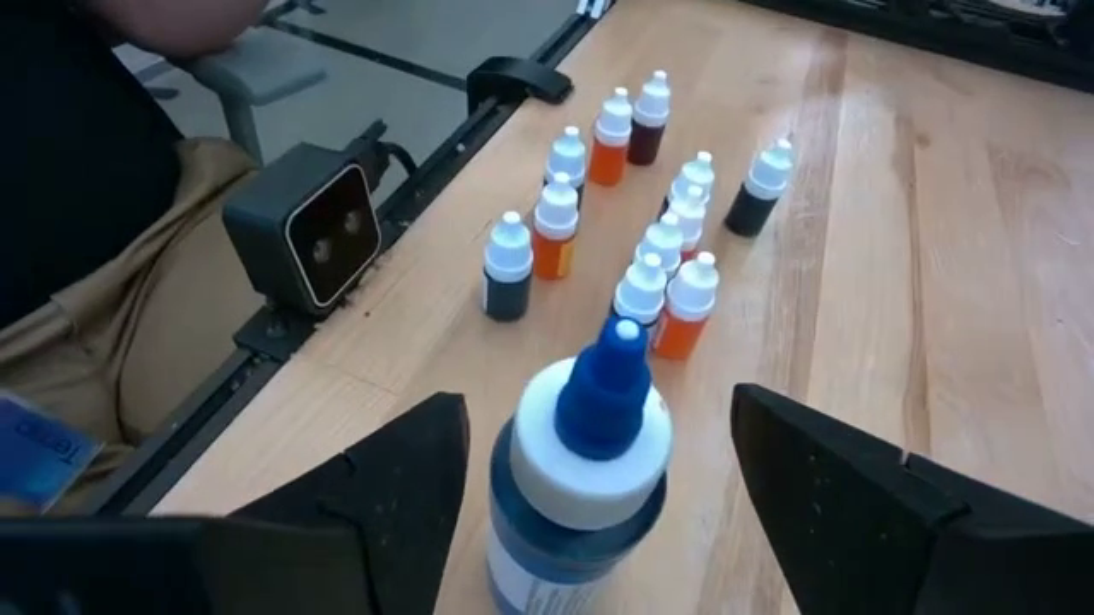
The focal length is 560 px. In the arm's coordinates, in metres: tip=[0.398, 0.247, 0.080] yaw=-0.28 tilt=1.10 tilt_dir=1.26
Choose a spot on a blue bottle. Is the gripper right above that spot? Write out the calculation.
Blue bottle: at (578, 470)
Going straight down, the gripper lands at: (566, 553)
Error right in the image ≈ -0.007 m (as if seen from straight overhead; perspective puts the point's pixel right of the landing spot)
Error up in the image ≈ -0.020 m (as if seen from straight overhead; perspective puts the point's pixel above the landing spot)
Image right, in the arm's axes = (cos(yaw), sin(yaw)) = (cos(-0.28), sin(-0.28)) = (0.961, -0.276)
Image up, in the arm's axes = (-sin(yaw), cos(yaw)) = (0.276, 0.961)
Move = error right × image right + error up × image up = -0.007 × (0.961, -0.276) + (-0.020) × (0.276, 0.961) = (-0.012, -0.017) m
Goal = tip + move = (0.398, 0.247) + (-0.012, -0.017) = (0.386, 0.230) m
Length of the move = √((-0.012)² + (-0.017)²) = 0.021 m
Lined up (within 0.02 m)? 0.021 ≥ 0.02, so no
